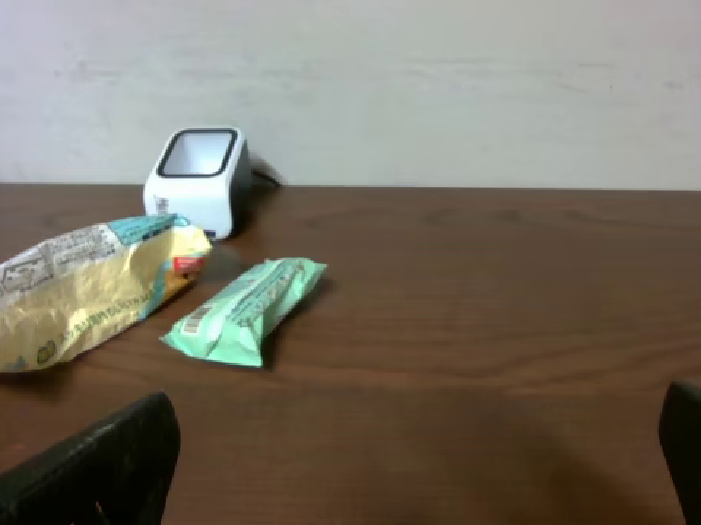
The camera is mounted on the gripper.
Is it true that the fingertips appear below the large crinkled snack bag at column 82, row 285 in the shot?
Yes.
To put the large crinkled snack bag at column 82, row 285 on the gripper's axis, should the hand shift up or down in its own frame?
Shift down.
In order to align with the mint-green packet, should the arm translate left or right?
Left, as far as I can tell.
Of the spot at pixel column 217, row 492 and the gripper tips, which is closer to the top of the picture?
The gripper tips are nearer the top of the picture than the spot at pixel column 217, row 492.
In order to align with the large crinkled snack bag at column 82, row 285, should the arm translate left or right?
Left, as far as I can tell.
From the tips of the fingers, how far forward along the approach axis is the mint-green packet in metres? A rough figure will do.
Still 0.20 metres.
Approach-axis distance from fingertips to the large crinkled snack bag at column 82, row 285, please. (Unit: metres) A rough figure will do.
Approx. 0.23 metres.
